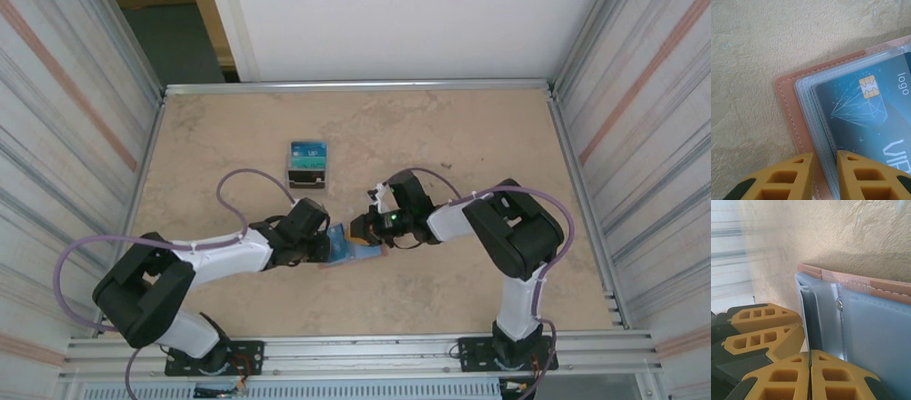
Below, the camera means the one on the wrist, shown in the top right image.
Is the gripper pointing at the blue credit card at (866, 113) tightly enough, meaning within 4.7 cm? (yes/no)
Yes.
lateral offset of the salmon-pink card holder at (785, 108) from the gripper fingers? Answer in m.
Close to 0.023 m to the left.
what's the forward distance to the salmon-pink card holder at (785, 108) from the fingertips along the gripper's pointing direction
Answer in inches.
Estimated 0.6 in.
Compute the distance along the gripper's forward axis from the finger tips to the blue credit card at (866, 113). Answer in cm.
The blue credit card at (866, 113) is 1.0 cm ahead.
